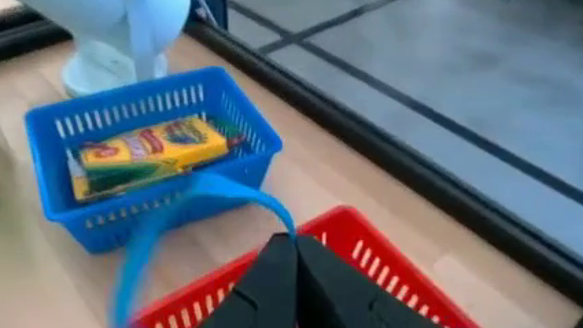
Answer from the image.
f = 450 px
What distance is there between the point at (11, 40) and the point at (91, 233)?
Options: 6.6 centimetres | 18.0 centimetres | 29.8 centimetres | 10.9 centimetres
29.8 centimetres
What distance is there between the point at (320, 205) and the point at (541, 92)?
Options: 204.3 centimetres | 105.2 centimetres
204.3 centimetres
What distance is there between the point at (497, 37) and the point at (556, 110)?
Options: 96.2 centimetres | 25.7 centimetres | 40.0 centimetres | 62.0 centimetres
62.0 centimetres
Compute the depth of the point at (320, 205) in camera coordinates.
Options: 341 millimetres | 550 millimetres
341 millimetres
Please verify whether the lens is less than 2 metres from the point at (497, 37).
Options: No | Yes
No
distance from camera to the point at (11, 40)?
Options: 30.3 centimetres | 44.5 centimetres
44.5 centimetres
